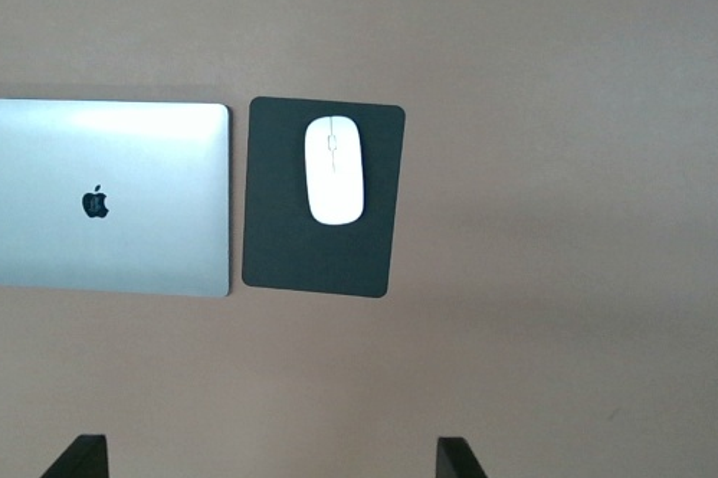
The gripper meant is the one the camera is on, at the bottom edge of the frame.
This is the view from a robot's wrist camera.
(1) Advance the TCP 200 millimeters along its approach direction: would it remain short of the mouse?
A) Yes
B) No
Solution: A
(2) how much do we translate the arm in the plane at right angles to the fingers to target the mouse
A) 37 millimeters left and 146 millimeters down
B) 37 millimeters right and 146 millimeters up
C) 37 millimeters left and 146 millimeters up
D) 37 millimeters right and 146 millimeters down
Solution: B
